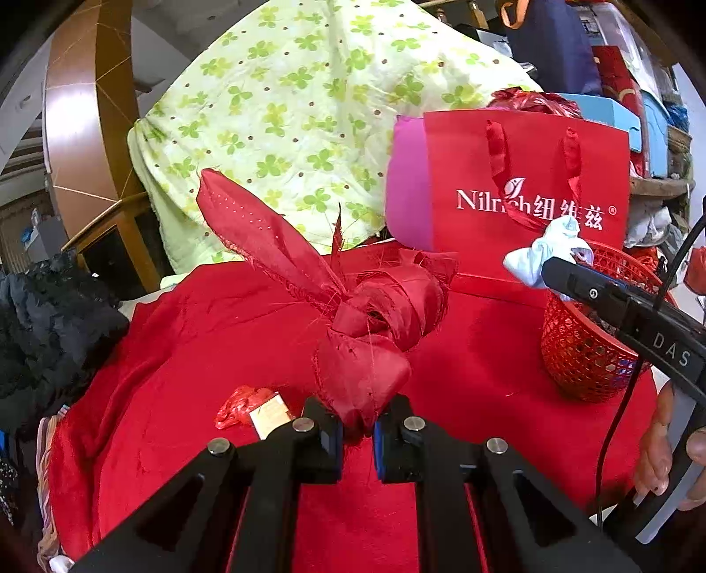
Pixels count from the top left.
### Guess how far point 374,336 is from the lens. Use centimetres. Tell me briefly.
The camera is 9.4 cm from point 374,336.

### Give me the depth of point 393,409. Use centimetres. Tell me briefly.
Looks like 8.8 cm.

### In terms of distance from the camera, does point 214,109 exceed point 205,424?
yes

### the depth at point 335,182 in centimetres? Tell me briefly.
The depth is 93.5 cm.

### i need the depth for point 464,265
Use centimetres. Tell me briefly.
Its depth is about 45.1 cm.

### Estimate, in the real 3D scene, the distance from point 579,350 to point 214,109. Use centimetres. Tell me briefly.
Roughly 124.6 cm.

### Is the camera more than 10 cm away from point 579,350?
yes

### What is the direct line distance between point 374,336 and point 393,409 in centimetres? Tell me briefly.
Roughly 2.6 cm.

